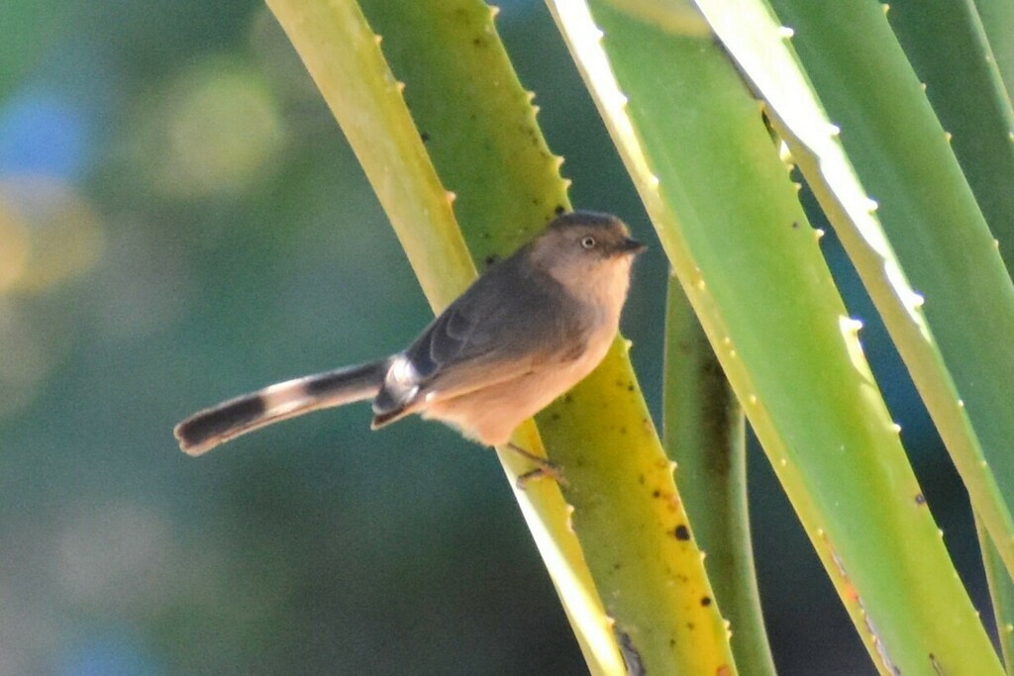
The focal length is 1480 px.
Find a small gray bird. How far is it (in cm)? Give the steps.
Location: (474, 345)
Edges: (186, 451), (629, 281)
Apparent size = sqrt((629 - 186)^2 + (451 - 281)^2) = 474 px
True size: about 10.3 cm
Depth = focal length * true size / apparent size = 1480 * 10.3 / 474 = 32.2 cm
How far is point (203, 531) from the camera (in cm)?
37.5
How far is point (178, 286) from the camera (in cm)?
36.9
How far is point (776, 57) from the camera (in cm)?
18.6
